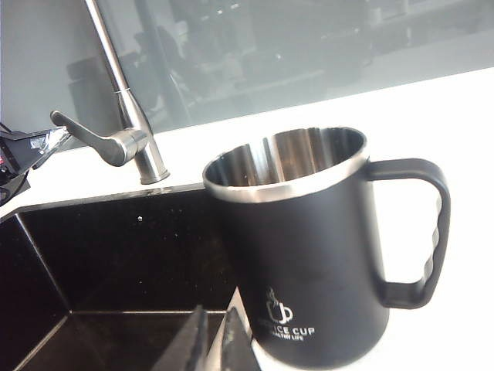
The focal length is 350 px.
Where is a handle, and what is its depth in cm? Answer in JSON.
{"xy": [442, 239], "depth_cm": 15.3}
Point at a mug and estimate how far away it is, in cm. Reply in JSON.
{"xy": [309, 256], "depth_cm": 15.3}
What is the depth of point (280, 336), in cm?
17.8
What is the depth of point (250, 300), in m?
0.184
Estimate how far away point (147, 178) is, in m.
0.546
